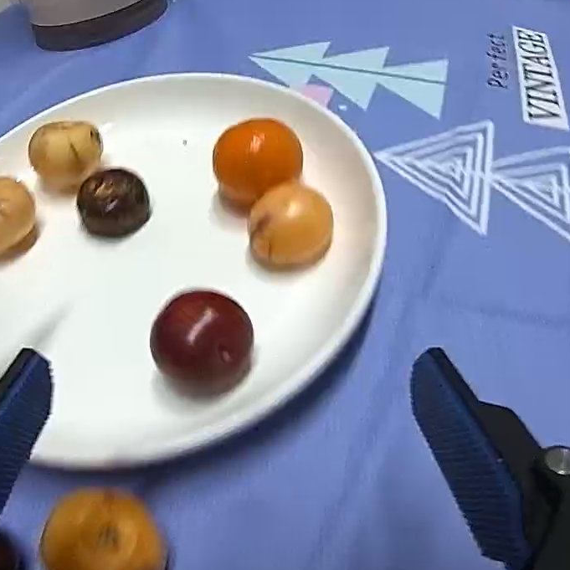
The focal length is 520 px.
### For a two-finger grasp, how wide is the red fruit at <202, 332>? Give it in millimetres. Just the number.
39

### Could you work out the distance between the red fruit at <202, 332> and the white plate at <81, 298>? Give it in millimetres. Just the number.
90

### Tell me the distance from the viewpoint to the red fruit at <202, 332>. Give it in millimetres. Just the number.
191

